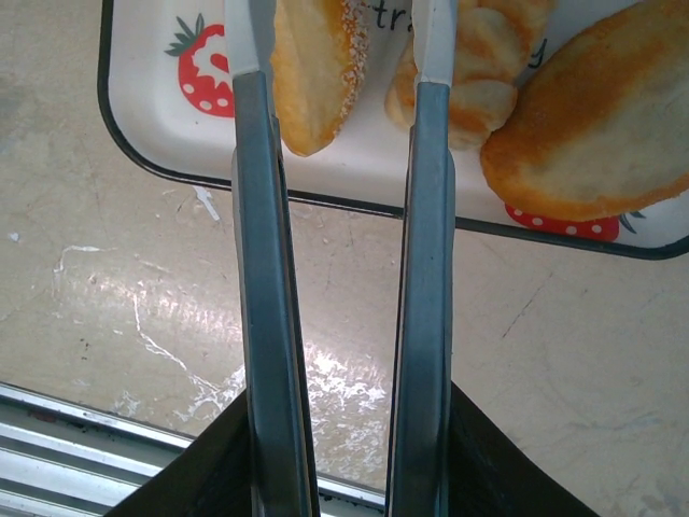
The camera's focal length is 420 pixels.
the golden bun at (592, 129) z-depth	19 centimetres.
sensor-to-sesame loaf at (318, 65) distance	18 centimetres.
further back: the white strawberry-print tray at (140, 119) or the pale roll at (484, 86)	The white strawberry-print tray.
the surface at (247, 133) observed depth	9 centimetres.
